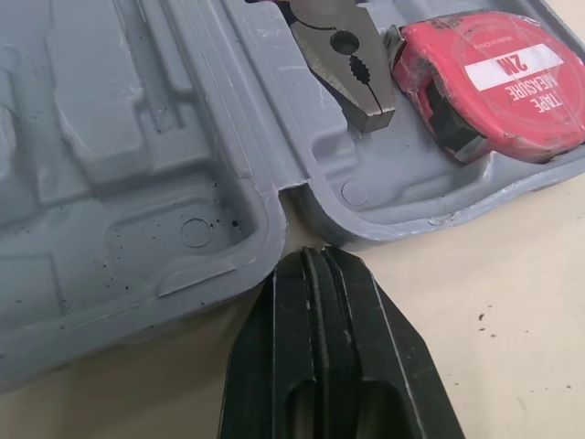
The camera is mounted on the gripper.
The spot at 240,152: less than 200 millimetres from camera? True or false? true
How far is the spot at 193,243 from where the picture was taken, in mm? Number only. 88
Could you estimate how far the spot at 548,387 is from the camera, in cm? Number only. 9.8
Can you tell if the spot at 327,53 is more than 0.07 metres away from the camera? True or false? true
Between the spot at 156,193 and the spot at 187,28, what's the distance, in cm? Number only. 4.9
